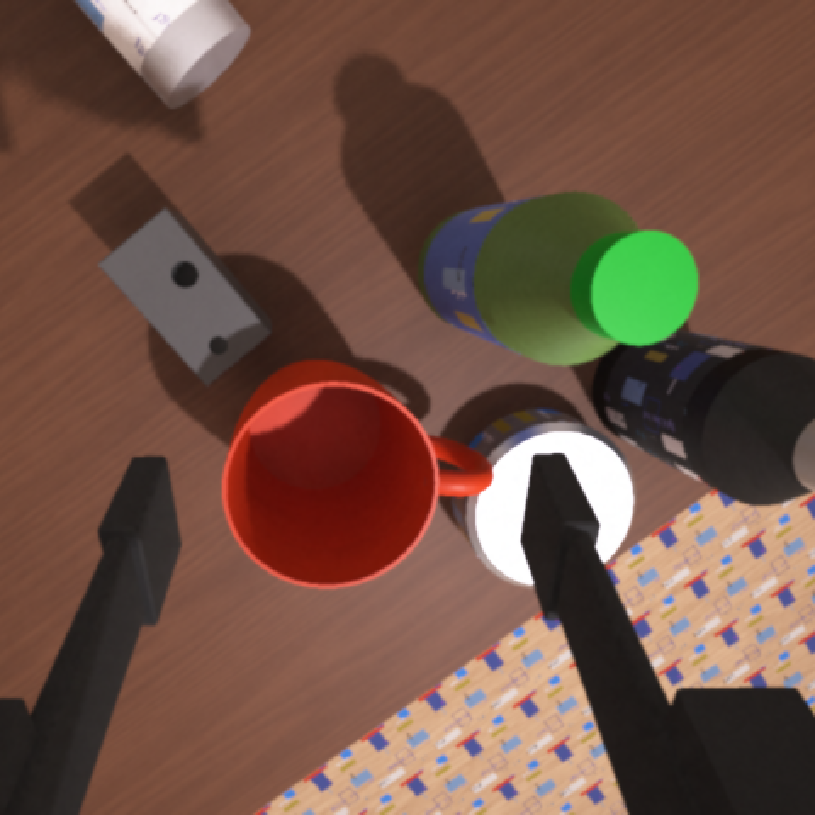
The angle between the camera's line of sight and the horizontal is 73°.
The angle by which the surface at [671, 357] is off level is 90°.
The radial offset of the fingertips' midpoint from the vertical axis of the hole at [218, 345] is 4 cm.
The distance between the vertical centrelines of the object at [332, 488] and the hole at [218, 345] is 6 cm.
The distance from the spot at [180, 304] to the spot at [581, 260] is 15 cm.
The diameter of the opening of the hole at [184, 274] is 1 cm.
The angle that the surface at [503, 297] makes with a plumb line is 27°.
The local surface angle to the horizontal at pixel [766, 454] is 56°.
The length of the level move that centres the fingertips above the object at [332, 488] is 4 cm.
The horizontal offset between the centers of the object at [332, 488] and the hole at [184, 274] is 9 cm.
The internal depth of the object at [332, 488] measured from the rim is 9 cm.
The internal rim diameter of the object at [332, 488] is 8 cm.
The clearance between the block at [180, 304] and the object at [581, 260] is 7 cm.
